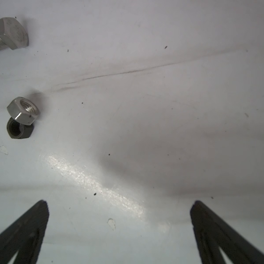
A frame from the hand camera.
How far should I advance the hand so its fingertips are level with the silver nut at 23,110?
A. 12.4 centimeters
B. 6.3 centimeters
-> B
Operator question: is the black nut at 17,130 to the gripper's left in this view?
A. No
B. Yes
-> B
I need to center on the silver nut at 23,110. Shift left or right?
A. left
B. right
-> A
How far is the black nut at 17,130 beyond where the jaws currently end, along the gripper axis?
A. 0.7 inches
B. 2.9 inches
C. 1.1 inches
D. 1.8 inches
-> B
